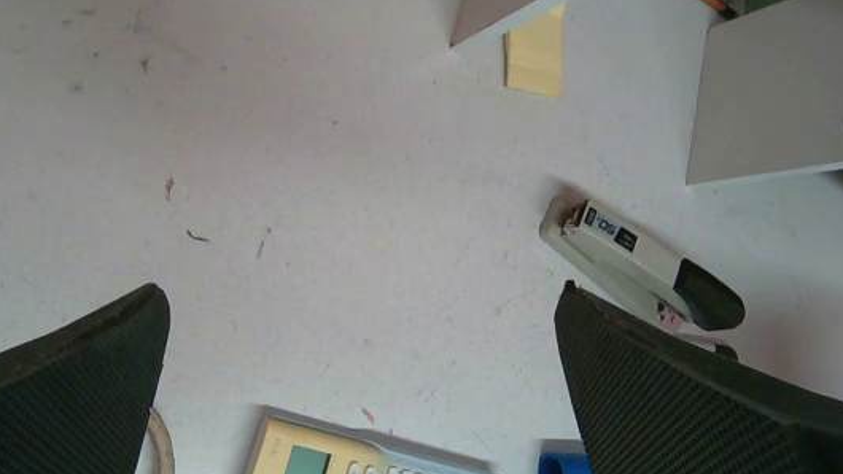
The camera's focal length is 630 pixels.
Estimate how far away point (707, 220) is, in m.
0.517
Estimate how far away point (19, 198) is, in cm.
28.0
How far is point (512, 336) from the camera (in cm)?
40.8
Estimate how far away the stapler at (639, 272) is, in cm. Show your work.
Physical size ≈ 15.2 cm
Endpoints: (547, 212), (728, 330)
Size in the image = √((728 - 547)² + (330 - 212)²) = 216 px
Depth = focal length · physical size / size in the image = 630 · 15.2 / 216 = 44.3 cm
